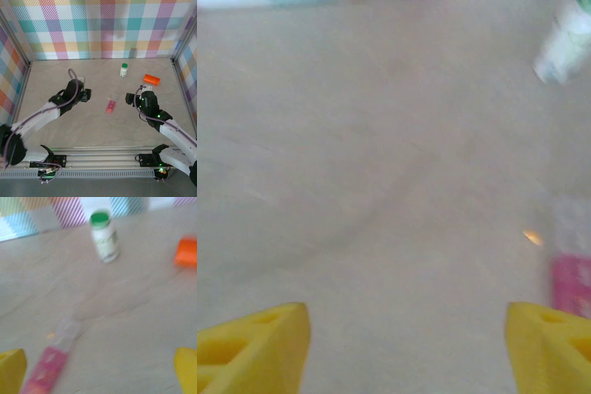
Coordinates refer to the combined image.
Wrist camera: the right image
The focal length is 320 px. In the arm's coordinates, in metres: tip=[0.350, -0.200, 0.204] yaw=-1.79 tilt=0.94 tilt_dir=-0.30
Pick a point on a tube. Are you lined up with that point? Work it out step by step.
Tube: pixel (580, 287)
Where the gripper would land if it went straight down: (382, 349)
Error right in the picture ≈ 0.175 m
Error up in the picture ≈ 0.049 m
Picture right, in the arm's axes = (cos(yaw), sin(yaw)) = (cos(-1.79), sin(-1.79)) = (-0.217, -0.976)
Picture up, in the arm's axes = (-sin(yaw), cos(yaw)) = (0.976, -0.217)
Move = error right × picture right + error up × picture up = 0.175 × (-0.217, -0.976) + 0.049 × (0.976, -0.217) = (0.010, -0.181) m
Goal = tip + move = (0.350, -0.200) + (0.010, -0.181) = (0.360, -0.381) m
Length of the move = √(0.010² + (-0.181)²) = 0.181 m
Lined up (within 0.02 m)? 0.181 ≥ 0.02, so no
